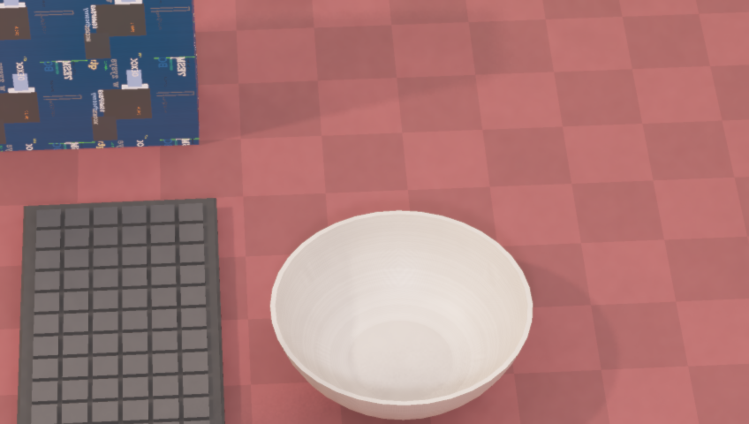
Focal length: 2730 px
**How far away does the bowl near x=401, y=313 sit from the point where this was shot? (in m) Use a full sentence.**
As far as I can tell, the bowl near x=401, y=313 is 1.78 meters from the camera.

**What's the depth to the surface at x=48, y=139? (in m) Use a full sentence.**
Seen from the camera, the surface at x=48, y=139 lies at a depth of 1.89 meters.

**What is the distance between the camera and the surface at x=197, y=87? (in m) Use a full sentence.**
The distance from the camera to the surface at x=197, y=87 is 1.90 meters.

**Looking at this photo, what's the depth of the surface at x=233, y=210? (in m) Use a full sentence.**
The estimated depth of the surface at x=233, y=210 from the camera is 1.85 meters.

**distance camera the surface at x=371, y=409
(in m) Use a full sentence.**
The depth of the surface at x=371, y=409 is 1.67 meters.

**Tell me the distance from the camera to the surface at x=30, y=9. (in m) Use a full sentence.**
The range from the camera to the surface at x=30, y=9 is 1.80 meters.

